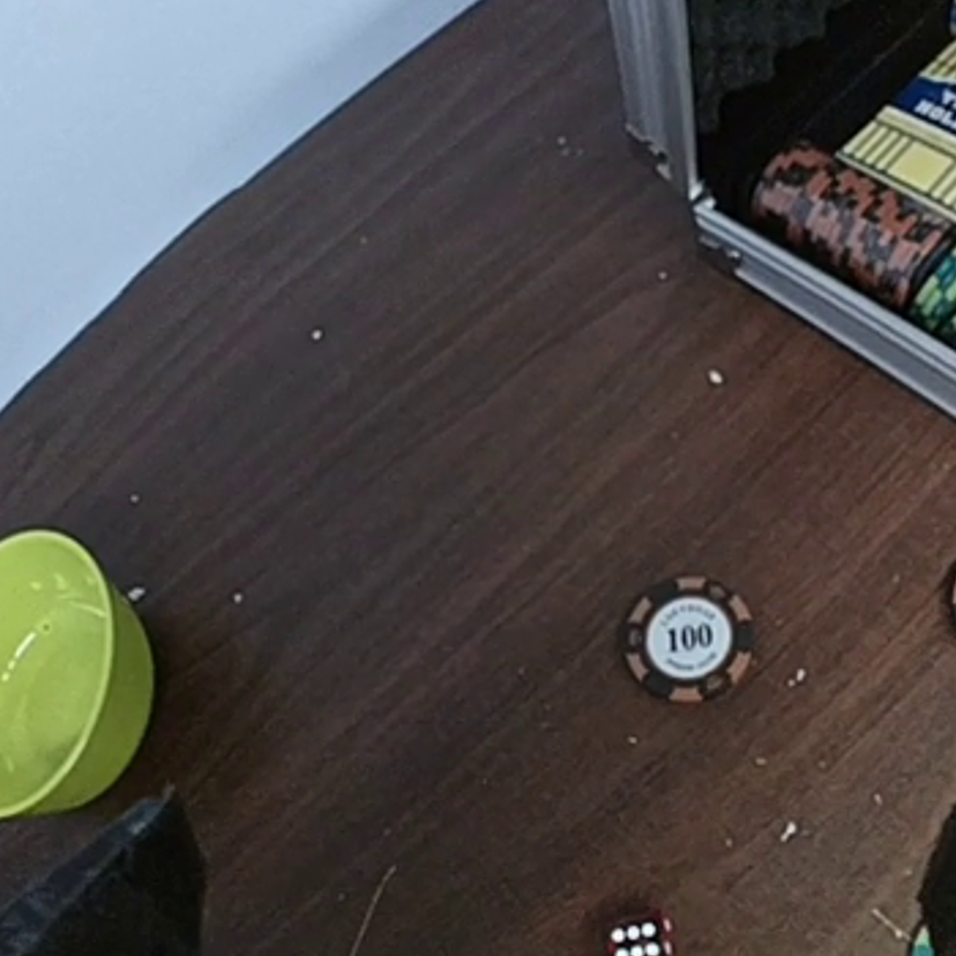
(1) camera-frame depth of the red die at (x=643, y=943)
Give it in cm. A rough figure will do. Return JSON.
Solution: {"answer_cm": 22}
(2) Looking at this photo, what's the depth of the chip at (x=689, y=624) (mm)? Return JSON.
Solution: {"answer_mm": 279}
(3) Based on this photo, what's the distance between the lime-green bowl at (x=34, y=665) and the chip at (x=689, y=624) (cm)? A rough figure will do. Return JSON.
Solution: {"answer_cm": 27}
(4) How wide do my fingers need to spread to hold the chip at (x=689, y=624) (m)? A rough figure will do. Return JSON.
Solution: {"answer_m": 0.04}
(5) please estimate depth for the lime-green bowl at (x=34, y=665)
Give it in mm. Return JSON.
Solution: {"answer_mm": 332}
